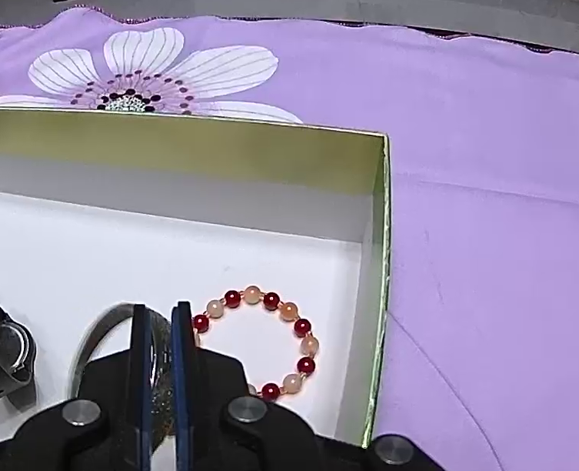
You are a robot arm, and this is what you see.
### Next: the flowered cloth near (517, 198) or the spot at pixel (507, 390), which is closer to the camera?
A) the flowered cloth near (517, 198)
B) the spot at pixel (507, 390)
B

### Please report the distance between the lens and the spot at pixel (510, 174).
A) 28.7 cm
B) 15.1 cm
A

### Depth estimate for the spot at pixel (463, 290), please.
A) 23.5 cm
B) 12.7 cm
A

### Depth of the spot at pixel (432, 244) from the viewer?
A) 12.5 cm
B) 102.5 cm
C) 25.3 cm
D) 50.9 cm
C

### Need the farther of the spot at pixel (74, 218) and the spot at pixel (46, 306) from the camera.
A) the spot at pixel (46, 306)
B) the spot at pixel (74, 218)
B

